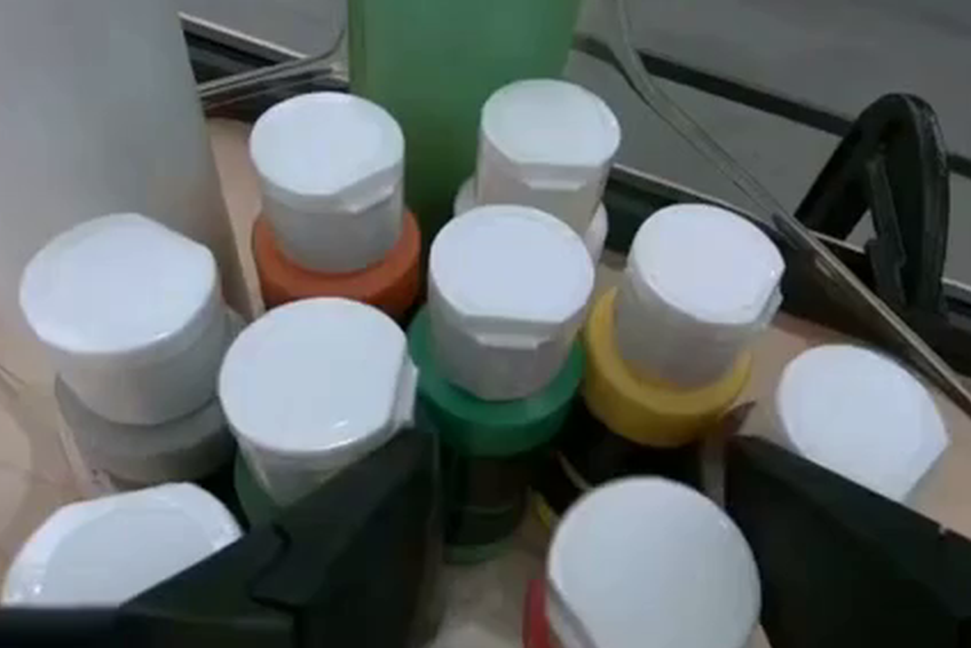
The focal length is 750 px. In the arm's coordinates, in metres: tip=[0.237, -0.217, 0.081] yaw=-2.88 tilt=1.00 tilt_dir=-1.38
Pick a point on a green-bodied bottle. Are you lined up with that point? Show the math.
Green-bodied bottle: pixel (495, 388)
Spot straight below the gripper: (516, 632)
Error right in the picture: about -0.013 m
Error up in the picture: about 0.018 m
Picture right, in the arm's axes = (cos(yaw), sin(yaw)) = (cos(-2.88), sin(-2.88)) = (-0.966, -0.259)
Picture up, in the arm's axes = (-sin(yaw), cos(yaw)) = (0.259, -0.966)
Move = error right * picture right + error up * picture up = -0.013 * (-0.966, -0.259) + 0.018 * (0.259, -0.966) = (0.017, -0.014) m
Goal = tip + move = (0.237, -0.217) + (0.017, -0.014) = (0.254, -0.231) m
Length of the move = sqrt(0.017^2 + (-0.014)^2) = 0.022 m
Lined up (within 0.02 m)? 0.022 >= 0.02, so no
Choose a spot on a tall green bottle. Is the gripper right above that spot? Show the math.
Tall green bottle: pixel (463, 14)
Spot straight below the gripper: (516, 632)
Error right in the picture: about -0.023 m
Error up in the picture: about 0.078 m
Picture right, in the arm's axes = (cos(yaw), sin(yaw)) = (cos(-2.88), sin(-2.88)) = (-0.966, -0.259)
Picture up, in the arm's axes = (-sin(yaw), cos(yaw)) = (0.259, -0.966)
Move = error right * picture right + error up * picture up = -0.023 * (-0.966, -0.259) + 0.078 * (0.259, -0.966) = (0.042, -0.069) m
Goal = tip + move = (0.237, -0.217) + (0.042, -0.069) = (0.279, -0.286) m
Length of the move = sqrt(0.042^2 + (-0.069)^2) = 0.081 m
Lined up (within 0.02 m)? 0.081 >= 0.02, so no
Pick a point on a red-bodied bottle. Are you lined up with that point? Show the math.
Red-bodied bottle: pixel (640, 610)
Spot straight below the gripper: (516, 632)
Error right in the picture: about 0.003 m
Error up in the picture: about -0.025 m (measured parallel to the ground, though from here the point appears above the landing spot)
Picture right, in the arm's axes = (cos(yaw), sin(yaw)) = (cos(-2.88), sin(-2.88)) = (-0.966, -0.259)
Picture up, in the arm's axes = (-sin(yaw), cos(yaw)) = (0.259, -0.966)
Move = error right * picture right + error up * picture up = 0.003 * (-0.966, -0.259) + (-0.025) * (0.259, -0.966) = (-0.009, 0.023) m
Goal = tip + move = (0.237, -0.217) + (-0.009, 0.023) = (0.228, -0.194) m
Length of the move = sqrt((-0.009)^2 + 0.023^2) = 0.025 m
Lined up (within 0.02 m)? 0.025 >= 0.02, so no
